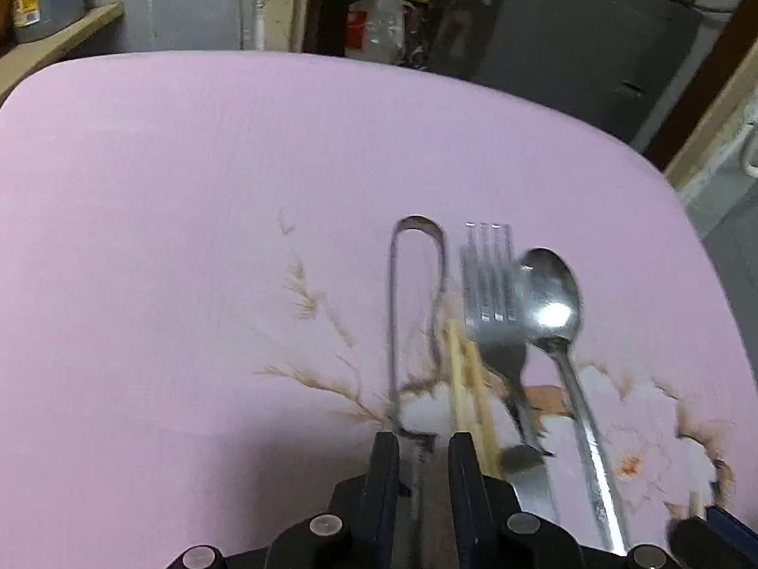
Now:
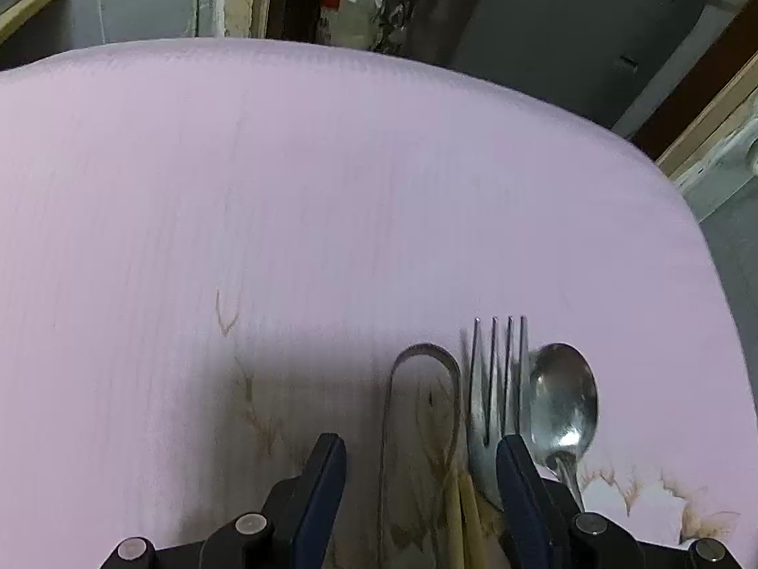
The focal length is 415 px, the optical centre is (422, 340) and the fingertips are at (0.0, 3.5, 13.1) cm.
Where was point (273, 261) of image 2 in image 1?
[324, 191]
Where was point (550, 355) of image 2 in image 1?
[536, 256]
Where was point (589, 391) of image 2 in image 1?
[574, 287]
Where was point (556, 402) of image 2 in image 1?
[546, 294]
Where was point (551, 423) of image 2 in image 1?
[542, 310]
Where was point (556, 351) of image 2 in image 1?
[543, 255]
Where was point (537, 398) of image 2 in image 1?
[527, 288]
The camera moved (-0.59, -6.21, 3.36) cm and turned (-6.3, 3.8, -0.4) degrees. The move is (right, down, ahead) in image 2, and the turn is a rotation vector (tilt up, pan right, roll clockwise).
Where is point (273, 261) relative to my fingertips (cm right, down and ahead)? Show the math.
In image 1: (324, 191)
Lens distortion: too large to triangulate
Estimated depth ≈ 13.6 cm
Right of the camera ≈ -5.2 cm
Down from the camera ≈ -2.7 cm
From the fingertips = (right, down, depth) − fingertips = (-5.2, -2.7, 13.6) − (0.0, 3.5, 13.1) = (-5.2, -6.2, 0.5) cm
Is that point where the fingertips would close? no
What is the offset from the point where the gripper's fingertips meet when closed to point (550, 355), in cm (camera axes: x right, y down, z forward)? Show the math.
In image 1: (536, 256)
Lens distortion: small
Without the rotation = (536, 256) rotated by (6.3, -3.8, 0.4) degrees = (510, 210)
Parallax in y = 210 − 355 = -145 px
Pixels from centre = 210 − 340 = -130 px
Depth = (focal length × move down − pixels from centre × move ahead) / parallax = (415 × (-6.21) − (-130) × 3.36) / (-145) = (-2577.15 − (-436.8)) / (-145) = -2140.35 / (-145) = 14.8 cm
Right of the camera = (x − centre x) × depth / focal length = (550 − 422) × 14.8 / 415 = 4.6 cm
Down from the camera = (y − centre y) × depth / focal length = (355 − 340) × 14.8 / 415 = 0.5 cm
From the fingertips = (right, down, depth) − fingertips = (4.6, 0.5, 14.8) − (0.0, 3.5, 13.1) = (4.6, -3.0, 1.7) cm
Is that point where the fingertips would close? no
